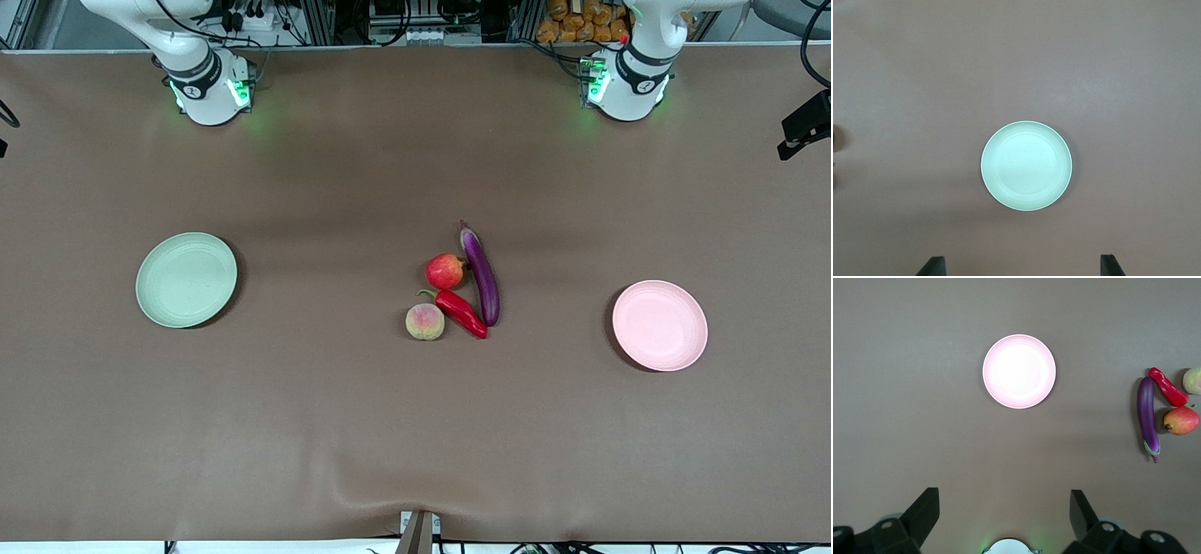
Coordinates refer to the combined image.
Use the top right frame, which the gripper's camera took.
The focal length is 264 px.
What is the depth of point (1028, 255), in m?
0.70
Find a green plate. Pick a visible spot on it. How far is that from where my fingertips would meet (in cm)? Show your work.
Where the fingertips would meet: pixel (1023, 260), depth ≈ 16.4 cm
Green plate: pixel (1026, 165), depth ≈ 66.2 cm
Ahead = object depth − fingertip depth = 66.2 − 16.4 = 49.8 cm
Right of the fingertips ≈ -2.5 cm
Down from the fingertips ≈ -5.7 cm
Distance = √(ahead² + right² + down²) = √(49.8² + (-2.5)² + (-5.7)²) = 50.2 cm
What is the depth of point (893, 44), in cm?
63.6
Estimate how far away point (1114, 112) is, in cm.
64.6
